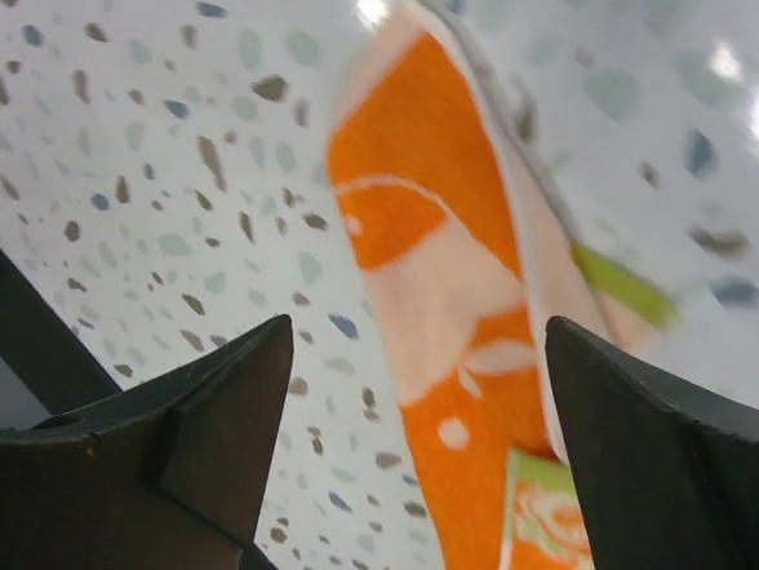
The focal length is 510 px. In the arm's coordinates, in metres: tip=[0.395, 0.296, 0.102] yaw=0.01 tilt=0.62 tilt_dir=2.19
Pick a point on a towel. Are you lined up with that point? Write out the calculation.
Towel: at (469, 260)
Where the gripper would land if it went straight down: (492, 241)
Error right in the picture ≈ -0.012 m
Error up in the picture ≈ -0.012 m
Picture right, in the arm's axes = (cos(yaw), sin(yaw)) = (cos(0.01), sin(0.01)) = (1.000, 0.010)
Picture up, in the arm's axes = (-sin(yaw), cos(yaw)) = (-0.010, 1.000)
Move = error right * picture right + error up * picture up = -0.012 * (1.000, 0.010) + (-0.012) * (-0.010, 1.000) = (-0.012, -0.012) m
New position = tip + move = (0.395, 0.296) + (-0.012, -0.012) = (0.383, 0.284) m
Distance to move = sqrt((-0.012)^2 + (-0.012)^2) = 0.017 m
Lined up (within 0.02 m)? 0.017 < 0.02, so yes
